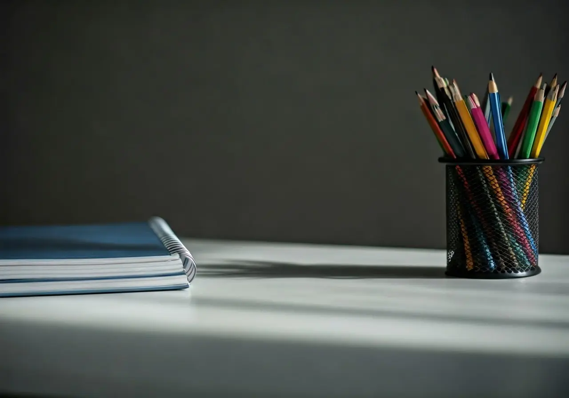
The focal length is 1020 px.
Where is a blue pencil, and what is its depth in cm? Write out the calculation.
Position in the image: (497, 117)
Edge pixels: (490, 73), (504, 158)
Apparent span = √((504 − 490)² + (158 − 73)²) = 86 px
Real span ≈ 7.2 cm
Distance from the camera = focal length × real span / apparent span = 1020 × 7.2 / 86 = 85.4 cm
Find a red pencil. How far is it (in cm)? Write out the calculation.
Position in the image: (522, 120)
Edge pixels: (510, 157), (540, 74)
Apparent span = √((540 − 510)² + (157 − 74)²) = 88 px
Real span ≈ 7.6 cm
Distance from the camera = focal length × real span / apparent span = 1020 × 7.6 / 88 = 88.1 cm
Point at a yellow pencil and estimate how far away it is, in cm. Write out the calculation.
Position in the image: (540, 138)
Edge pixels: (522, 208), (556, 78)
Apparent span = √((556 − 522)² + (208 − 78)²) = 134 px
Real span ≈ 11.3 cm
Distance from the camera = focal length × real span / apparent span = 1020 × 11.3 / 134 = 86.0 cm
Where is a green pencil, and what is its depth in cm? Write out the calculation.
Position in the image: (532, 124)
Edge pixels: (522, 158), (544, 85)
Apparent span = √((544 − 522)² + (158 − 85)²) = 76 px
Real span ≈ 6.4 cm
Distance from the camera = focal length × real span / apparent span = 1020 × 6.4 / 76 = 85.9 cm
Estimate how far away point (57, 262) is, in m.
0.800
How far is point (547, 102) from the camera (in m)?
0.851
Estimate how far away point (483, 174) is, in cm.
85.3
